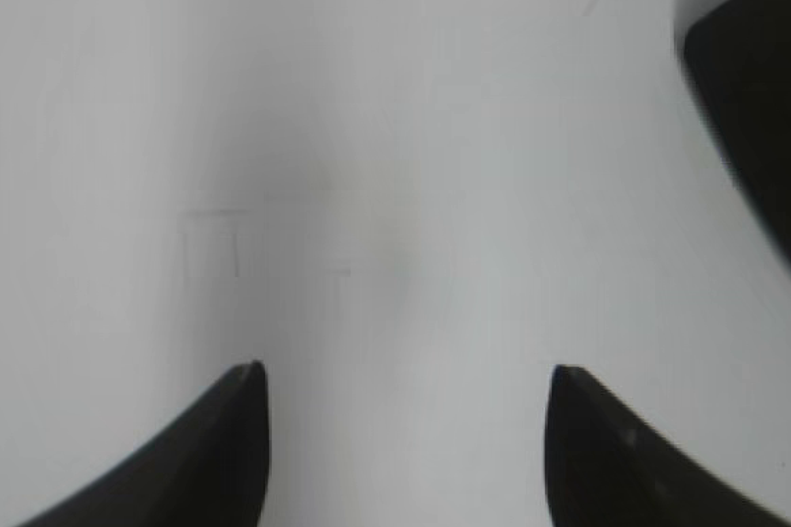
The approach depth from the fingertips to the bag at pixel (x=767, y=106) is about 8.8 inches.
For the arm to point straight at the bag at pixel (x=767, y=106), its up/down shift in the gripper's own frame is 0.7 inches up.
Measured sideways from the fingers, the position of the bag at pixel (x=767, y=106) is 6.8 inches right.
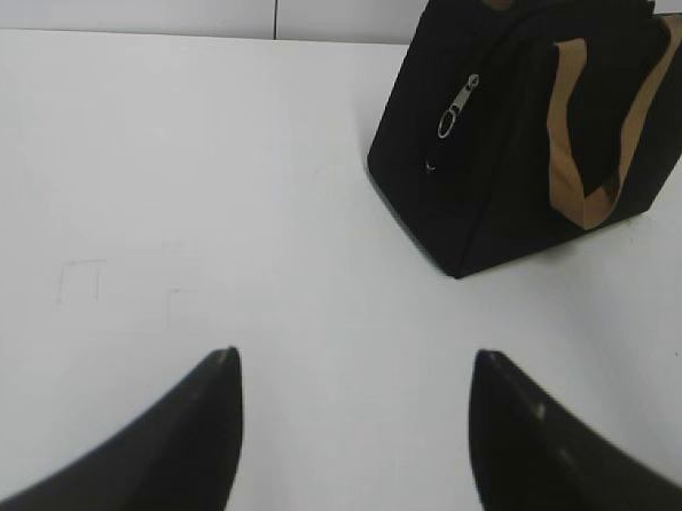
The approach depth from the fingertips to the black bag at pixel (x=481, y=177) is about 10.8 inches.
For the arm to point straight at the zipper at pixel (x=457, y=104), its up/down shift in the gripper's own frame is 1.0 inches up.
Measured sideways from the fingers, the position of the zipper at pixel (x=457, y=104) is 2.7 inches right.
